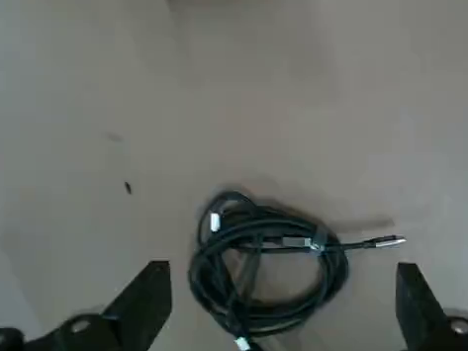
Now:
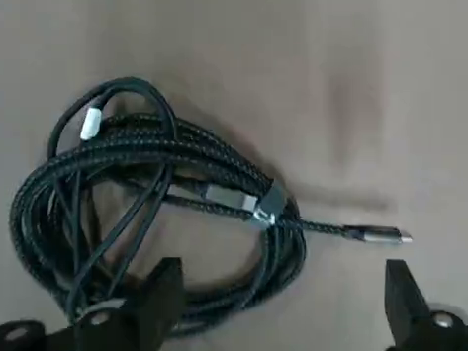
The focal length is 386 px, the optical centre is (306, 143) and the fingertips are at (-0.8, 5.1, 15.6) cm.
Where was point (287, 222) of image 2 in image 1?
[332, 248]
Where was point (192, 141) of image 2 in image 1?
[268, 217]
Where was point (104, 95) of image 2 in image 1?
[217, 204]
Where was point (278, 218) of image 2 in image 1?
[325, 246]
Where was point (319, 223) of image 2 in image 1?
[350, 244]
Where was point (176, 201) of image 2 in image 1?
[268, 251]
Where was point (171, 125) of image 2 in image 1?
[254, 211]
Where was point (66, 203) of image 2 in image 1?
[212, 265]
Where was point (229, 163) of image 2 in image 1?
[290, 223]
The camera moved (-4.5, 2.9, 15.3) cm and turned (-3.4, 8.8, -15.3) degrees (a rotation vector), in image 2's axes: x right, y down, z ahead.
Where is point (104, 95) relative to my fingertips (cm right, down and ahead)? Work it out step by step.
Same point in image 1: (217, 204)
Lens distortion: small
Corrected for the turn = (217, 204) rotated by (3.4, -8.8, 15.3) degrees = (142, 149)
Parallax in y = 149 − 95 = 54 px
Pixels from centre = 149 − 143 = 6 px
Depth = (focal length × move down − pixels from centre × move ahead) / parallax = (386 × 2.9 − 6 × 15.3) / 54 = (1119.4 − 91.8) / 54 = 1027.6 / 54 = 19.0 cm
Right of the camera = (x − centre x) × depth / focal length = (104 − 306) × 19.0 / 386 = -9.9 cm
Down from the camera = (y − centre y) × depth / focal length = (95 − 143) × 19.0 / 386 = -2.4 cm
From the fingertips = (right, down, depth) − fingertips = (-9.9, -2.4, 19.0) − (-0.8, 5.1, 15.6) = (-9.1, -7.5, 3.4) cm
Between the fingers? no
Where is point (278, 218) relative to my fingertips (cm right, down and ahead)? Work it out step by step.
Same point in image 1: (325, 246)
Lens distortion: small
Corrected for the turn = (325, 246) rotated by (3.4, -8.8, 15.3) degrees = (242, 216)
Parallax in x = 242 − 278 = -36 px
Pixels from centre = 242 − 306 = -64 px
Depth = (focal length × move right − pixels from centre × move ahead) / parallax = (386 × (-4.5) − (-64) × 15.3) / (-36) = (-1737 − (-979.2)) / (-36) = -757.8 / (-36) = 21.0 cm
Right of the camera = (x − centre x) × depth / focal length = (278 − 306) × 21.0 / 386 = -1.5 cm
Down from the camera = (y − centre y) × depth / focal length = (218 − 143) × 21.0 / 386 = 4.1 cm
From the fingertips = (right, down, depth) − fingertips = (-1.5, 4.1, 21.0) − (-0.8, 5.1, 15.6) = (-0.7, -1.0, 5.4) cm
Between the fingers? no
